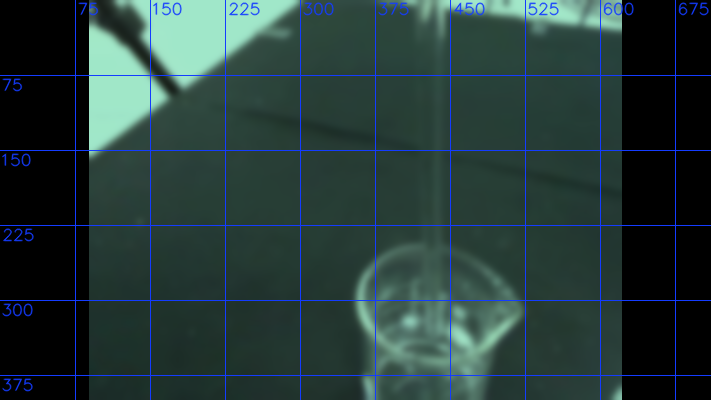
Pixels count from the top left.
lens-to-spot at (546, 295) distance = 0.353 metres.
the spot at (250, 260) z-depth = 0.384 metres.
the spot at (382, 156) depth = 0.475 metres.
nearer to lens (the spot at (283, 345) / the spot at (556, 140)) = The spot at (283, 345).
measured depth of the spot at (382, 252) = 0.386 metres.
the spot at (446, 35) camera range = 0.661 metres.
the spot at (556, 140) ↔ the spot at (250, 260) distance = 0.304 metres.
